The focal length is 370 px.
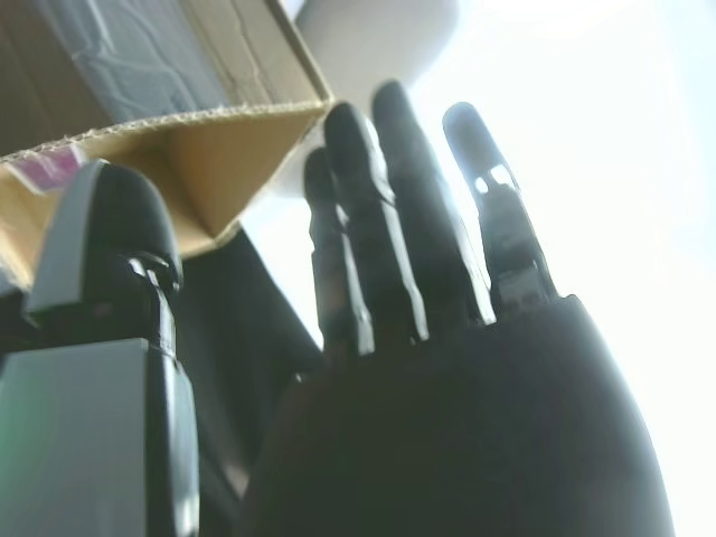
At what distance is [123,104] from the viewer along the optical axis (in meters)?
0.140

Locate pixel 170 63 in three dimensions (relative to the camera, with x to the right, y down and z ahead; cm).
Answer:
(-9.1, -9.6, 15.6)

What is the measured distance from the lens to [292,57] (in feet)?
0.677

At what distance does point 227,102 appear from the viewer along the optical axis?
16.9 cm

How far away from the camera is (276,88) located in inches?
7.55

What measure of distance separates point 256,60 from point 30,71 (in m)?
0.095

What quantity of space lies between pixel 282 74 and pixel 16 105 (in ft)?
0.383

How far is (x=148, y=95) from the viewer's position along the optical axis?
14.6 centimetres

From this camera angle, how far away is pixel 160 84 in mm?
151

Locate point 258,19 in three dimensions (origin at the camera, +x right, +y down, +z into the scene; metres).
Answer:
(-0.067, -0.144, 0.197)

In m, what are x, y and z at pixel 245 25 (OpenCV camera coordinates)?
(-0.072, -0.136, 0.190)

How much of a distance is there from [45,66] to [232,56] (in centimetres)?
7.7

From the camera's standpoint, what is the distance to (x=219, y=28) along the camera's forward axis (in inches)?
7.03

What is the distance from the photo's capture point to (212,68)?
0.553 ft

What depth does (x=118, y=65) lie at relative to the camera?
0.142 meters
